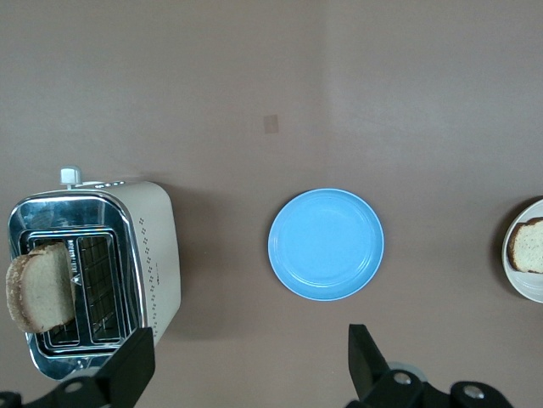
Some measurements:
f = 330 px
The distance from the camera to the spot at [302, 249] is 0.58 m.
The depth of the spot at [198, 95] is 0.54 m.
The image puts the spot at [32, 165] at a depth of 0.55 m.
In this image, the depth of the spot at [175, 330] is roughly 0.60 m.
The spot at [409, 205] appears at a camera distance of 0.57 m.
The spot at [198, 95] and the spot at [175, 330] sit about 0.42 m from each other.
